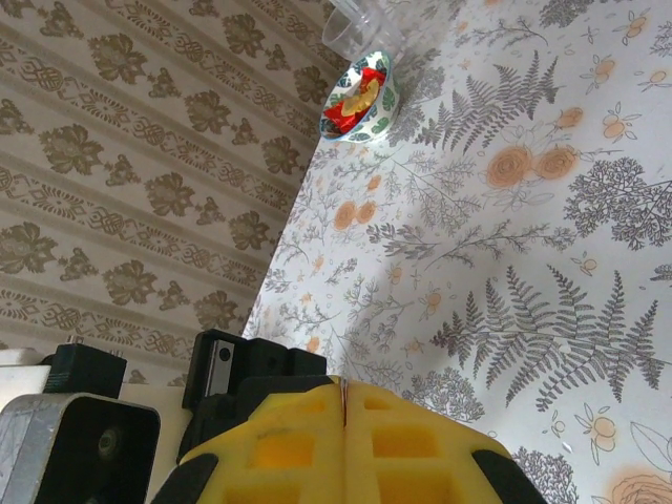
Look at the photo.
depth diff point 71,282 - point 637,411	327 mm
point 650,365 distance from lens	224 mm
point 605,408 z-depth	232 mm
